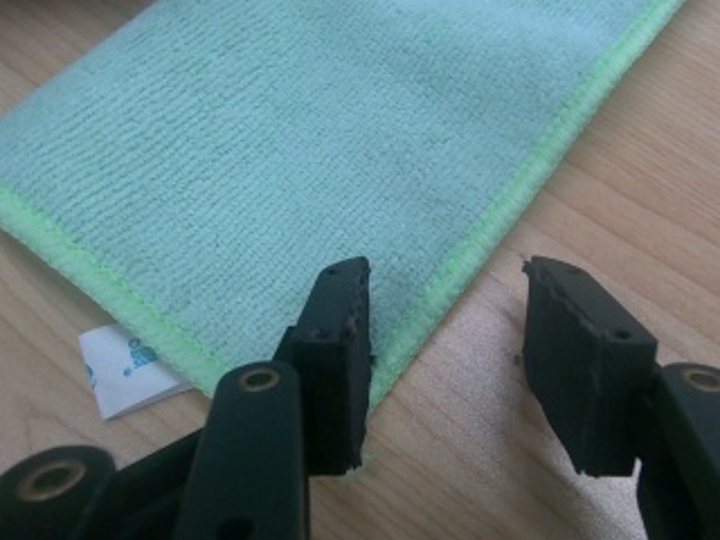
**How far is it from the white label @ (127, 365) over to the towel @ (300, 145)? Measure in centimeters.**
6.6

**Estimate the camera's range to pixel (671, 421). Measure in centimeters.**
5.7

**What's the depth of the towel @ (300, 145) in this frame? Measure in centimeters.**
12.1

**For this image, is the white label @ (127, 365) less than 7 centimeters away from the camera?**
Nope.

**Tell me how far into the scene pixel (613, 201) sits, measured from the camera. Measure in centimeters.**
11.9

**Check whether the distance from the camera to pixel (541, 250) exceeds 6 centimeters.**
Yep.

